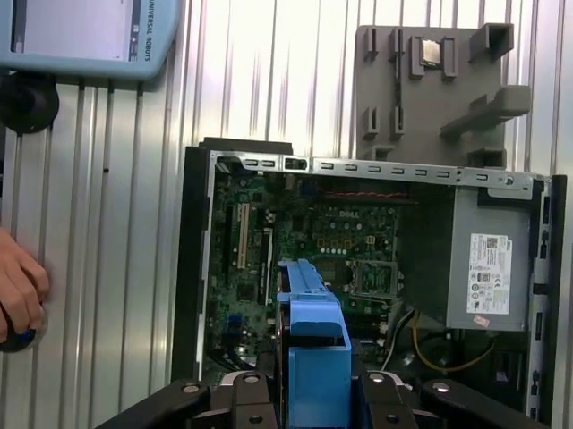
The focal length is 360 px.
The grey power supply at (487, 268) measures 15.1 cm across.
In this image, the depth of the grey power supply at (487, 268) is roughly 34.5 cm.
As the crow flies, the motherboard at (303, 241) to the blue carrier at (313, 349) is 36.0 cm.
